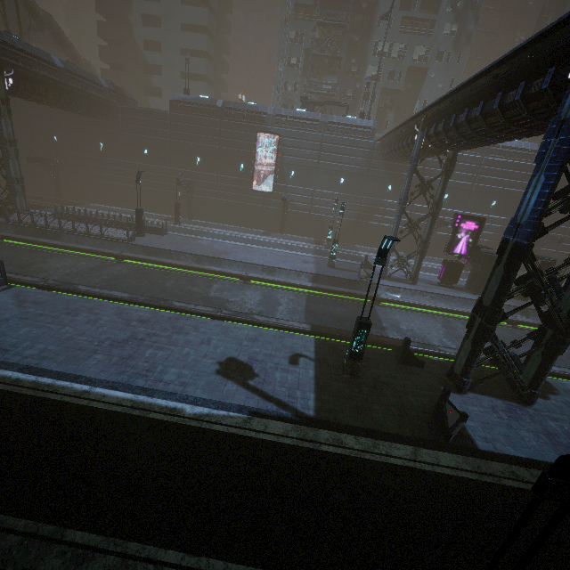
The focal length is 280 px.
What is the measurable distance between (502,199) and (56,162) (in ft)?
180

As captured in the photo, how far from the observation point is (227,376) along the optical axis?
10.2 m

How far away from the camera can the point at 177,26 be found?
4206cm

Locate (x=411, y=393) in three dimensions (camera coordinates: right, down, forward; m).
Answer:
(4.79, 4.09, 10.77)

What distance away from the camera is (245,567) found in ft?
17.6

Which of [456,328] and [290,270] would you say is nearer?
[456,328]

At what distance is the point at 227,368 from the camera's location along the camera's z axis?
10.6 meters

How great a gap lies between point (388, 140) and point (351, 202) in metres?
8.09

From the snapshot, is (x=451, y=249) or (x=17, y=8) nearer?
(x=451, y=249)

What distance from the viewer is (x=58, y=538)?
5.40m

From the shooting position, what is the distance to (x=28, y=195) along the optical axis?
121 ft

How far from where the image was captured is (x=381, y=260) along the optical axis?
9.48 meters

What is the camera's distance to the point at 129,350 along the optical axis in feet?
35.5

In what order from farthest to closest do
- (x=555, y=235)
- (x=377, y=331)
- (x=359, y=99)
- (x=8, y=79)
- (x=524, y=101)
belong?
(x=359, y=99) > (x=555, y=235) > (x=8, y=79) > (x=377, y=331) > (x=524, y=101)

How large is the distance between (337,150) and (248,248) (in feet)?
53.6

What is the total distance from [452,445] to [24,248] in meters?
30.0

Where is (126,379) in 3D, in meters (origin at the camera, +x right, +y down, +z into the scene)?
(-5.21, 3.13, 9.40)

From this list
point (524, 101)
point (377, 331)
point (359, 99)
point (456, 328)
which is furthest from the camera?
point (359, 99)

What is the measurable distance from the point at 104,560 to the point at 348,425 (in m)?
6.48

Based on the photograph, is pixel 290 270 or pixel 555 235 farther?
pixel 555 235

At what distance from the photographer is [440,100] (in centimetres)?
1611

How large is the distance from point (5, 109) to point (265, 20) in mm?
67247

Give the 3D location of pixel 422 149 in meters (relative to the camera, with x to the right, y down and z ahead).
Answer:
(10.37, -10.23, 21.47)
